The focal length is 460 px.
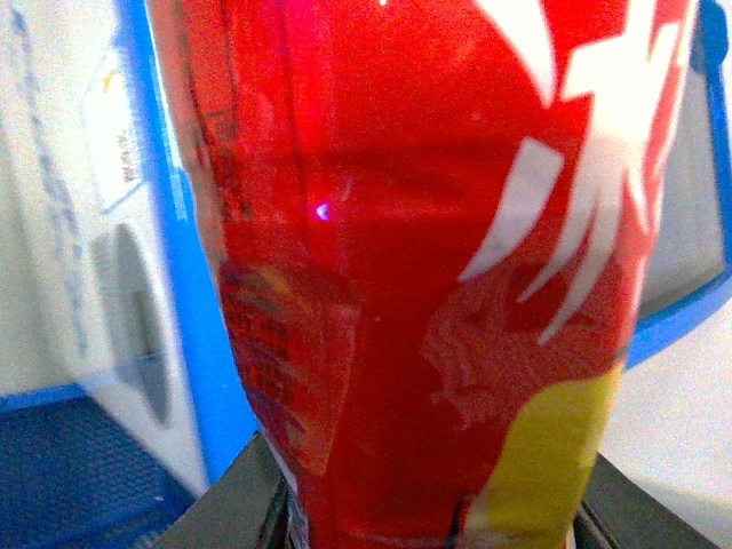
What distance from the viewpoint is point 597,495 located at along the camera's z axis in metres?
0.07

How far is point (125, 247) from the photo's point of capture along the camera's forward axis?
193 mm

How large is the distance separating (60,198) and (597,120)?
1.042 ft

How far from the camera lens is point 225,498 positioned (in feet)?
0.21

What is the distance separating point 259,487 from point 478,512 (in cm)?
3.2

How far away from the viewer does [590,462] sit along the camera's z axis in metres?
0.07

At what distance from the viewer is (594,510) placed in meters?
0.06

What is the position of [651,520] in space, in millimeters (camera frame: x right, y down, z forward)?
(39, 33, 62)

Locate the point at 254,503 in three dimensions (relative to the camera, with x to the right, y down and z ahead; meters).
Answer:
(-0.016, 0.032, 0.065)

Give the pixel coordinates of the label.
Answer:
[423, 264]

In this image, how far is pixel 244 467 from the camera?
7.1cm

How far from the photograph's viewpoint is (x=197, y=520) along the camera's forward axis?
6.1 cm

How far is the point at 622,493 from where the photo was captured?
0.07 m

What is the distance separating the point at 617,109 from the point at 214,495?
0.07 m
